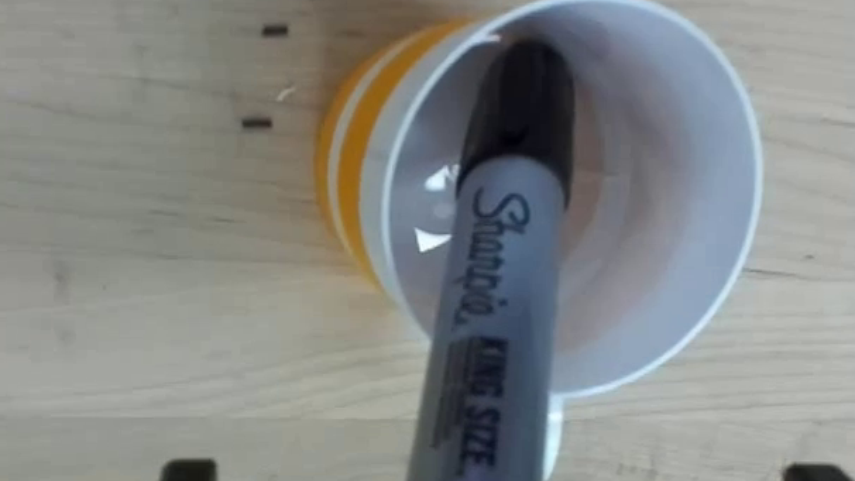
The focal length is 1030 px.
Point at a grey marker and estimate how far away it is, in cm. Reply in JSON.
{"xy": [484, 406], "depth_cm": 15.7}
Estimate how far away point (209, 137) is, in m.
0.25
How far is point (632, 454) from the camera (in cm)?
29.7
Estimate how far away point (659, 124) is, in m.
0.21
